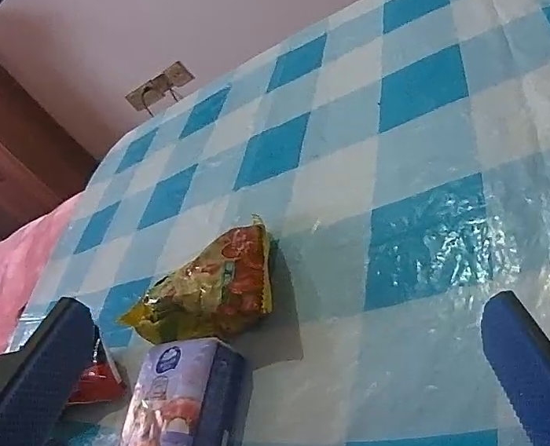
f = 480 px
Prompt: Distance, the surface at x=331, y=374 to the surface at x=486, y=159?
1. 116 mm 2. 222 mm
Response: 1.

Prompt: Distance from camera: which is greater, the surface at x=168, y=159 or the surface at x=534, y=78?
1. the surface at x=534, y=78 2. the surface at x=168, y=159
Response: 2.

Prompt: Taking the surface at x=186, y=438 as the reference, how far behind it is the surface at x=271, y=195 in depth?
1. 193 mm 2. 117 mm
Response: 2.

